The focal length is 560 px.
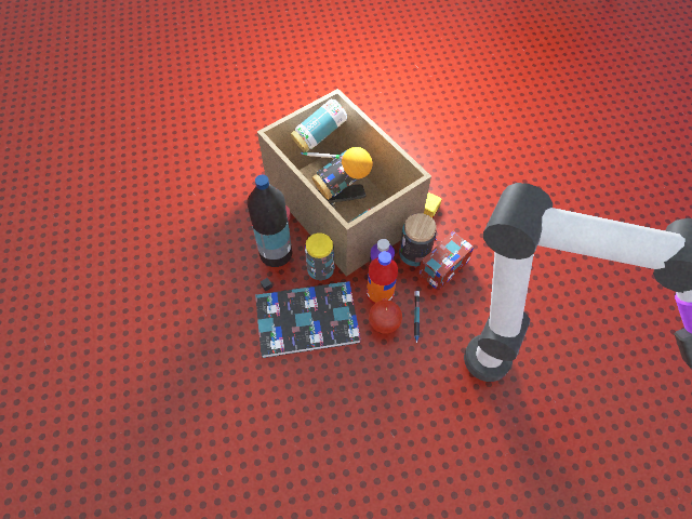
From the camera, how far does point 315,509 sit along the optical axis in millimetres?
1173

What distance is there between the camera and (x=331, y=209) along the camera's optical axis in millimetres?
1301

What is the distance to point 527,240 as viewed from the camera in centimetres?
85.3

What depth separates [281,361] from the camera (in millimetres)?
1340

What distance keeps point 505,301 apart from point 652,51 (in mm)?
1416

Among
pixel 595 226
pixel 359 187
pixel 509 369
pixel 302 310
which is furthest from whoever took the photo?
pixel 359 187

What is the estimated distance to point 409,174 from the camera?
1414 millimetres

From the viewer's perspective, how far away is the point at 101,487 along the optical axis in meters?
1.193

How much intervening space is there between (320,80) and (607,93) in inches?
37.03

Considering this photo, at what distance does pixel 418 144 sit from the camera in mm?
1699

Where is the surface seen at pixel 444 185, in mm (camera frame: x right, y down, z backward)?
(288, -216, -1618)

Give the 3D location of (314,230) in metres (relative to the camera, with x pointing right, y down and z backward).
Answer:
(-0.085, -0.076, -1.479)

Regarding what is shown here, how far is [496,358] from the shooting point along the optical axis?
3.968ft

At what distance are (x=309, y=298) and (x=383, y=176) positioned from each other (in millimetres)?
405

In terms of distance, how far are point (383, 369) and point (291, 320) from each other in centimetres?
25.5

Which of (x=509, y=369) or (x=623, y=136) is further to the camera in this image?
(x=623, y=136)

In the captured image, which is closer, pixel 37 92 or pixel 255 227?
pixel 255 227

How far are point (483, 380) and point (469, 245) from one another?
0.338 meters

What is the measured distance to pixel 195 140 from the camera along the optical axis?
170.2 centimetres

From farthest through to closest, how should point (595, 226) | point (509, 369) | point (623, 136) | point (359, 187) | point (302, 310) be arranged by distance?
point (623, 136) > point (359, 187) > point (302, 310) > point (509, 369) > point (595, 226)

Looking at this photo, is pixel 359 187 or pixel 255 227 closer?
pixel 255 227

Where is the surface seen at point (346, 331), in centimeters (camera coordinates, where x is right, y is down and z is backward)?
(0.1, 17.7, -136.3)

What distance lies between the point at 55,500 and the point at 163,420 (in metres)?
0.263
